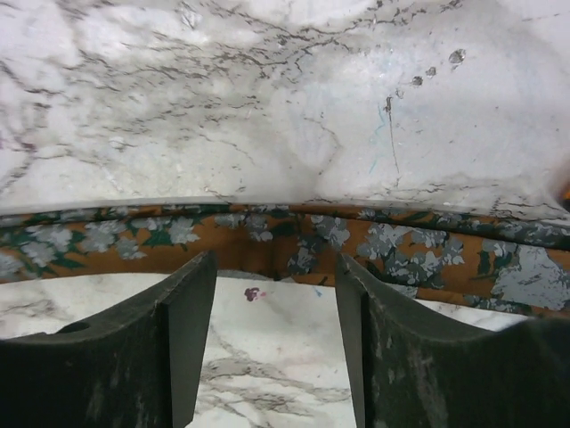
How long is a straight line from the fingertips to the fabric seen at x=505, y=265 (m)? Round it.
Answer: 0.12 m.
